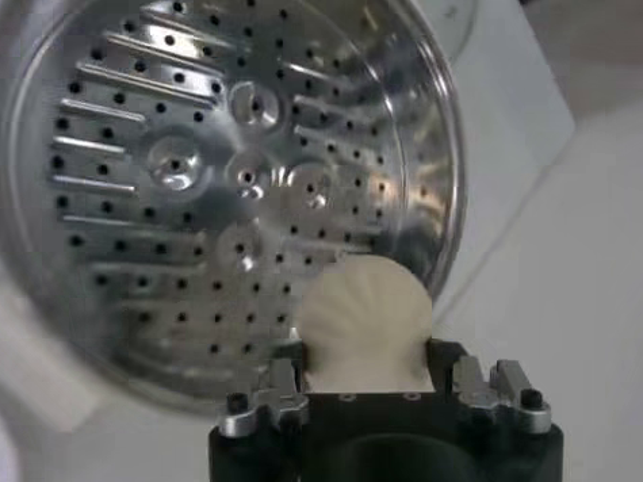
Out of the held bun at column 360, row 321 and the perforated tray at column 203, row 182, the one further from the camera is the perforated tray.
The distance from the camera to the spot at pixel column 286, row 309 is 0.351m.
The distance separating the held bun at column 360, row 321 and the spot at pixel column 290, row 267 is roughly 0.129m.
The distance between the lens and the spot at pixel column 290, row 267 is 0.347m.
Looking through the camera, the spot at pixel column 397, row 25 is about 0.313m away.
